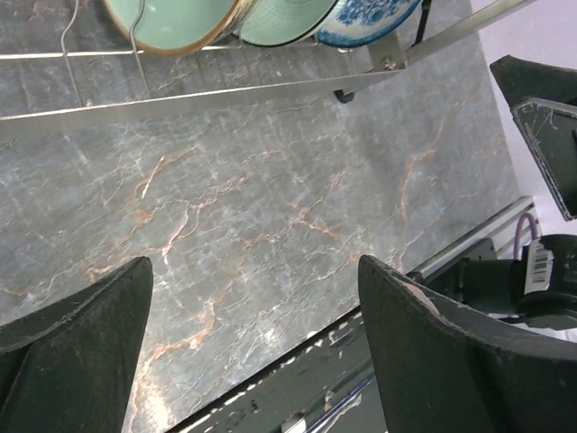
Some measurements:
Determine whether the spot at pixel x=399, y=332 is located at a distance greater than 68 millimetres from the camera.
Yep.

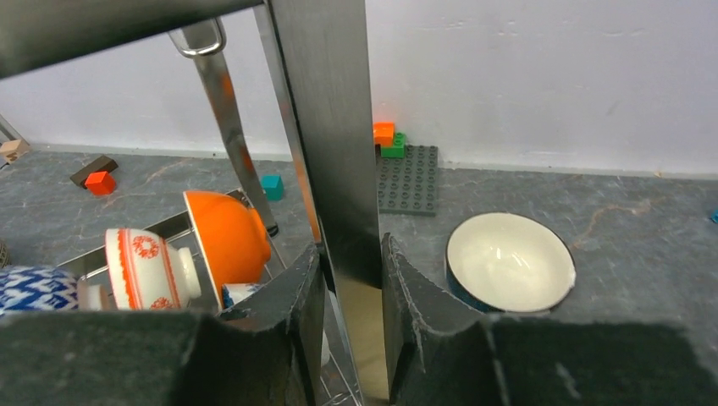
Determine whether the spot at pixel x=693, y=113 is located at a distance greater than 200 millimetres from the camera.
Yep.

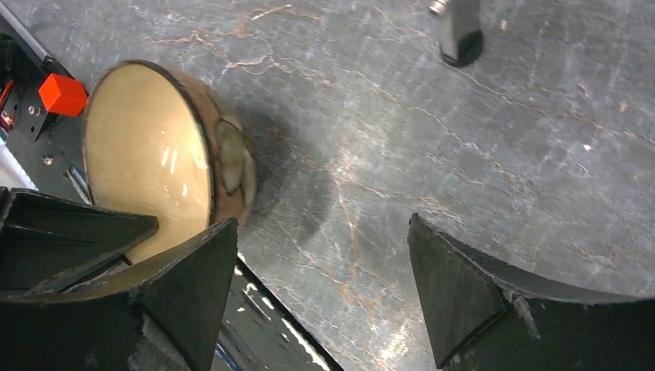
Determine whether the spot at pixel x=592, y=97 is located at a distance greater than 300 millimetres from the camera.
Nope.

